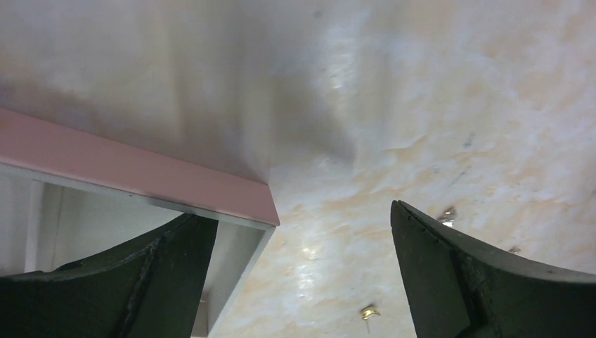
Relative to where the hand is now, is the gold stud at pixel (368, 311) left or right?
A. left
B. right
B
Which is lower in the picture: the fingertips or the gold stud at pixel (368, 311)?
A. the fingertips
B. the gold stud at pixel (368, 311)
B
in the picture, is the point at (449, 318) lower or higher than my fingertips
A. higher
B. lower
B
